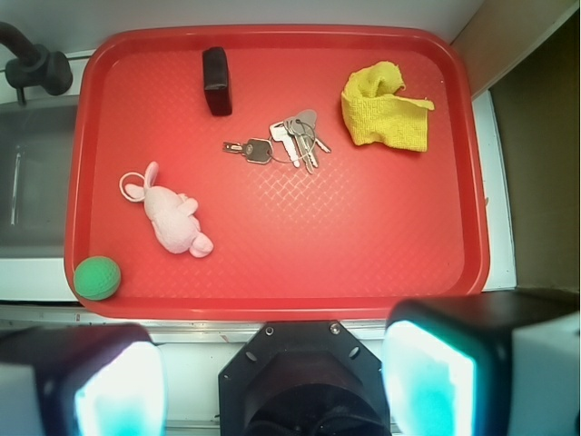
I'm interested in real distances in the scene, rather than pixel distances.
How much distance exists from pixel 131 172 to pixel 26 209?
0.12 m

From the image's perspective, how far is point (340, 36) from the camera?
30.4 cm

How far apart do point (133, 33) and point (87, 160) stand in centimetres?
14.5

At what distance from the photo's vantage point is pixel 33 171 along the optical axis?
29.7 centimetres

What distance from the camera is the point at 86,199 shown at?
0.29 metres

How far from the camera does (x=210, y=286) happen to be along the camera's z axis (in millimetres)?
281

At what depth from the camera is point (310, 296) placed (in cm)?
28.1

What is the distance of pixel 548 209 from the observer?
0.25m

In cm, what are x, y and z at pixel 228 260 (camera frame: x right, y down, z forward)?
(-4.5, 3.6, 28.4)

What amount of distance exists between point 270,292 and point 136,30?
0.31 m

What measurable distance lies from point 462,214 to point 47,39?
48.5 cm

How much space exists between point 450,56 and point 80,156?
0.39 m

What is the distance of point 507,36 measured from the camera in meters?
0.24

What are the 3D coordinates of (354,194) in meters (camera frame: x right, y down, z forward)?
(0.077, -0.027, 0.293)

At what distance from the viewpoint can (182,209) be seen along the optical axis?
0.26 m

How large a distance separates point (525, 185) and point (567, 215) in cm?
5.6

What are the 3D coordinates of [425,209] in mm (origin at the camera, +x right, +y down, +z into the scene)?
(148, -13, 293)

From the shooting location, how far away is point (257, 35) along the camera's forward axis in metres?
0.30
